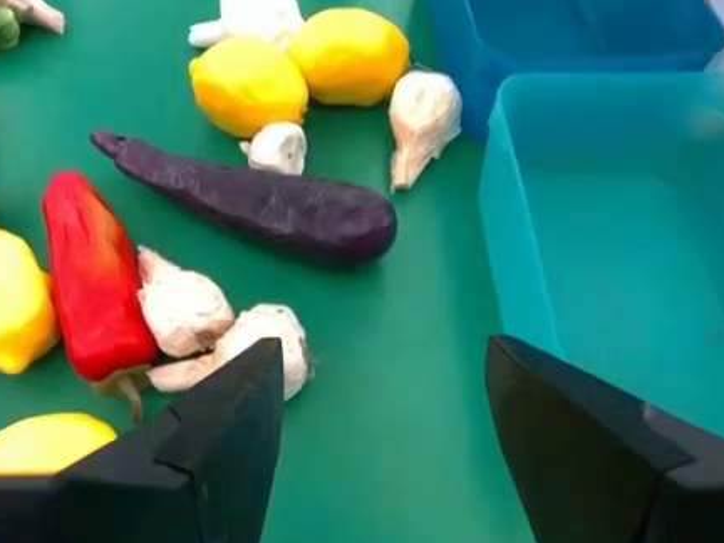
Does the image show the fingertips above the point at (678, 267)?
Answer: no
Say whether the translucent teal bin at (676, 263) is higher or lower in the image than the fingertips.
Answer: higher
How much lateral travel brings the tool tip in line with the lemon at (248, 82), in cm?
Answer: left: 5.3 cm
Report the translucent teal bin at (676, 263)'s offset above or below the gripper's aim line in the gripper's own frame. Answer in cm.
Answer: down: 3.7 cm
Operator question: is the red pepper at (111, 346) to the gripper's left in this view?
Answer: yes
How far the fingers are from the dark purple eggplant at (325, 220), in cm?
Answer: 15.1 cm
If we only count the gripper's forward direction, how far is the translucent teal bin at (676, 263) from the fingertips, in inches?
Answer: 6.6 in
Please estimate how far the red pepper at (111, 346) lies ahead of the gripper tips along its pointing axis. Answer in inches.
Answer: 4.1 in
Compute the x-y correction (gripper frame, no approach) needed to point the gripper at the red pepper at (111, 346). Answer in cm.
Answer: left: 10.1 cm, down: 5.2 cm
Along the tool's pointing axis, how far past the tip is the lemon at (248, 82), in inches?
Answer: 8.2 in
